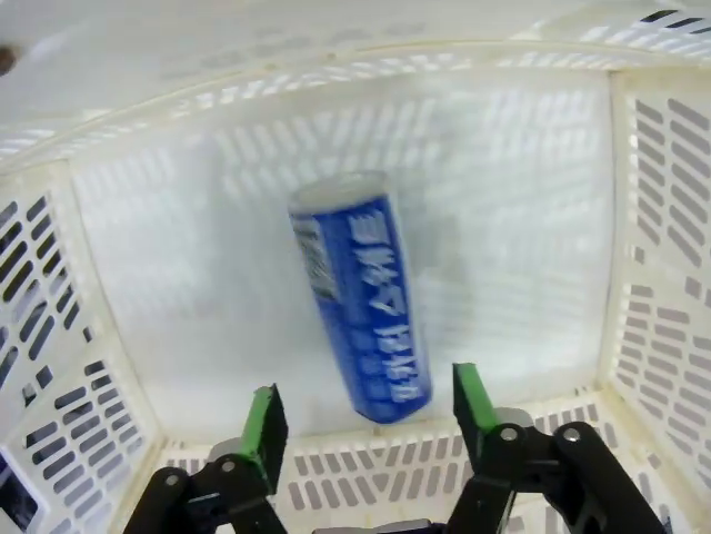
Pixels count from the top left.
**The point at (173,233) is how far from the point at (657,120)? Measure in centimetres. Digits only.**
29.3

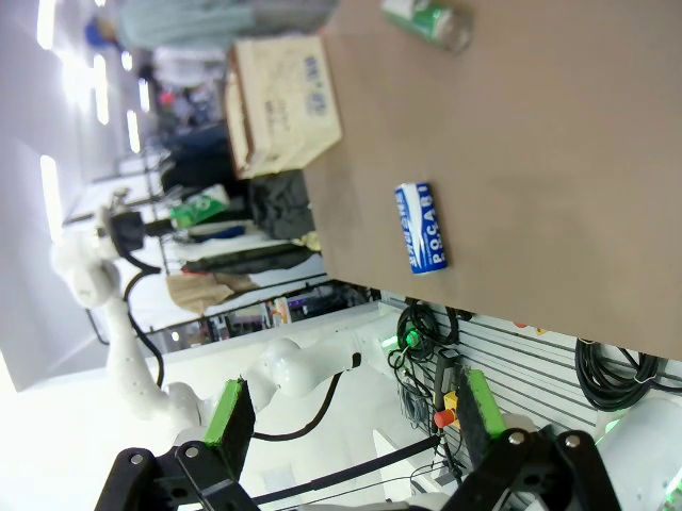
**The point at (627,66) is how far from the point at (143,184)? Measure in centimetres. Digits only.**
242.0

